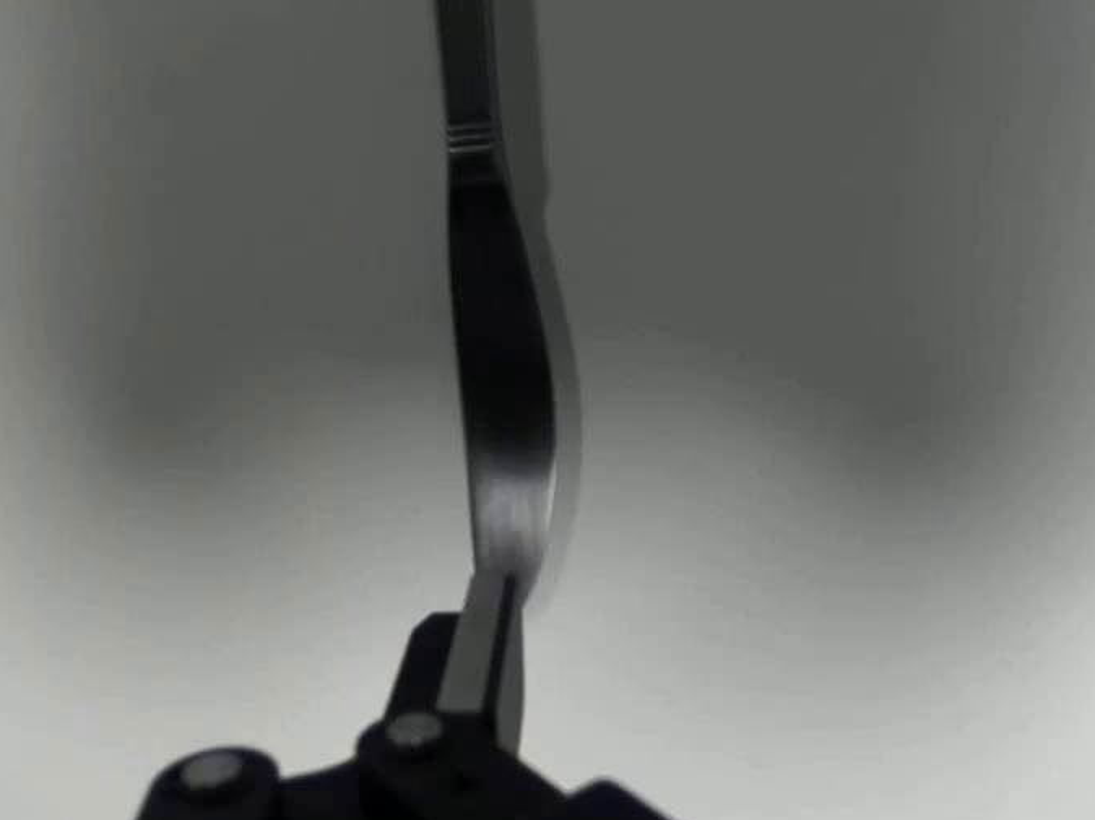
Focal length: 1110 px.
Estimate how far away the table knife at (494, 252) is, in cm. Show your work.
Real span: about 1.9 cm
Opposite edges: (451, 257), (546, 248)
Apparent span = sqrt((546 - 451)^2 + (257 - 248)^2) = 95 px
Distance = focal length * real span / apparent span = 1110 * 1.9 / 95 = 22.2 cm
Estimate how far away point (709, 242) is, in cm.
22.2
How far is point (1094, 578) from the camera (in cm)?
22.7
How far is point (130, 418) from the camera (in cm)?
25.0
